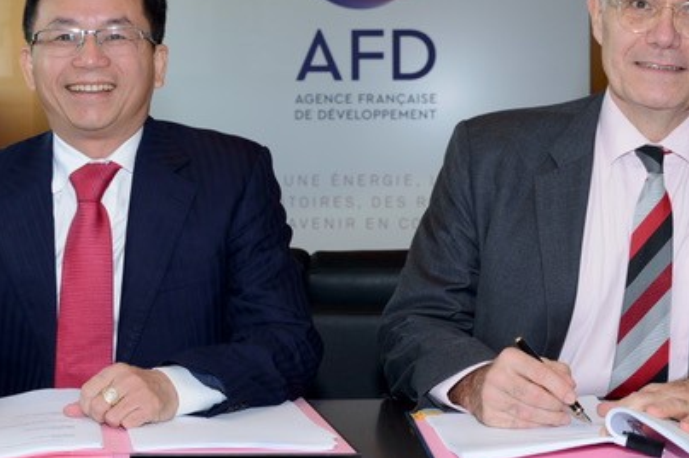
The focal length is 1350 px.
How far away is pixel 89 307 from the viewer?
2247 millimetres

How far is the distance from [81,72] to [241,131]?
520cm

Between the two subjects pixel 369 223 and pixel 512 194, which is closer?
pixel 512 194

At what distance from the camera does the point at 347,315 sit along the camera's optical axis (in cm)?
262

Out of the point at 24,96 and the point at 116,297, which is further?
the point at 24,96

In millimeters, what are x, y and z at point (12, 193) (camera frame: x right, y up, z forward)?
(-570, 62, 2335)

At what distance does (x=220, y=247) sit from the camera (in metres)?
2.34

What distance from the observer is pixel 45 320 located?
2.27 m

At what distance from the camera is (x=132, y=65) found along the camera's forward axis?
2.34m

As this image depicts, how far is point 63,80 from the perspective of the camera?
233 cm

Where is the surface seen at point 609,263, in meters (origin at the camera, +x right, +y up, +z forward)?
(0.44, -0.06, 2.23)

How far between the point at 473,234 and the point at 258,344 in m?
0.43

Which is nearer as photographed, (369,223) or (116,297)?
(116,297)

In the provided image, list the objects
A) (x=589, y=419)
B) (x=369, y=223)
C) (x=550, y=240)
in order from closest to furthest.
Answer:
1. (x=589, y=419)
2. (x=550, y=240)
3. (x=369, y=223)

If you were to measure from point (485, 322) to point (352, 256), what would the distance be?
0.97 meters

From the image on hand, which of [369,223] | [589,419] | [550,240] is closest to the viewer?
[589,419]

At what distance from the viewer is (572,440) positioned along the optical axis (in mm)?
1683

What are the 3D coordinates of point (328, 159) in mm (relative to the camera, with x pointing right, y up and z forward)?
(-89, 386, 7457)

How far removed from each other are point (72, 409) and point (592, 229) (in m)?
0.91

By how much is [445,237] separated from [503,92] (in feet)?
17.3

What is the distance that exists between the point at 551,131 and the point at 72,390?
3.02 ft

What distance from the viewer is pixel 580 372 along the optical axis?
2224mm

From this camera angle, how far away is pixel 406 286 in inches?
89.0
